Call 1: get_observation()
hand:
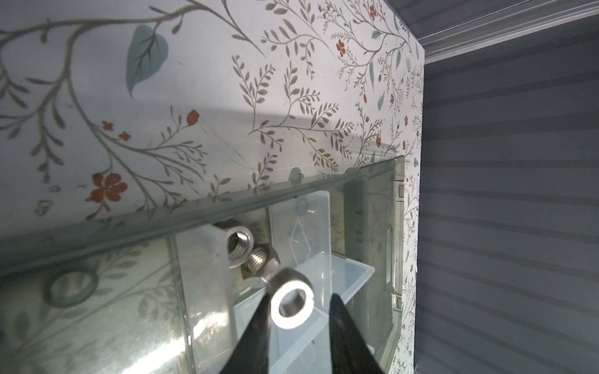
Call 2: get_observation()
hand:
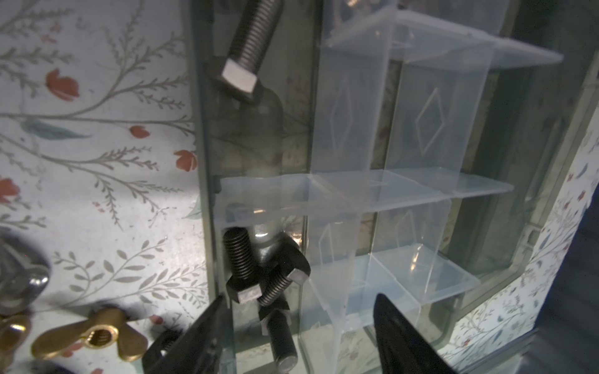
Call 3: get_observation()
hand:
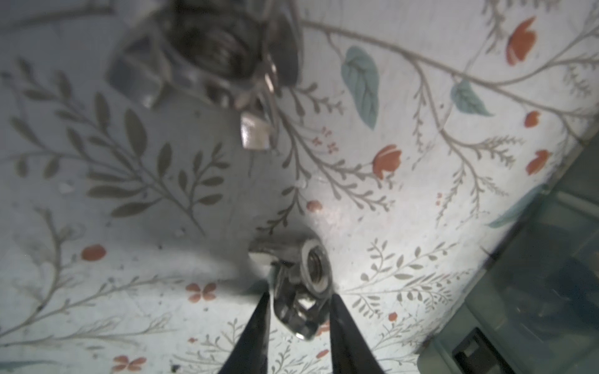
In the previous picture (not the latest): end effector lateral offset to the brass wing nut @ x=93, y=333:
Left: 120 millimeters
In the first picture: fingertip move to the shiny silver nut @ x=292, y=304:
Left: 3 millimeters; up: 4 millimeters; back: 1 millimeter
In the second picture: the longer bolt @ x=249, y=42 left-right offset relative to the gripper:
Left: 22 millimeters
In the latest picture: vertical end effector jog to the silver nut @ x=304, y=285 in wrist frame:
Up: 23 millimeters
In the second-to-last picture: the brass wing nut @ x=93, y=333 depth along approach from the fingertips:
14 millimeters
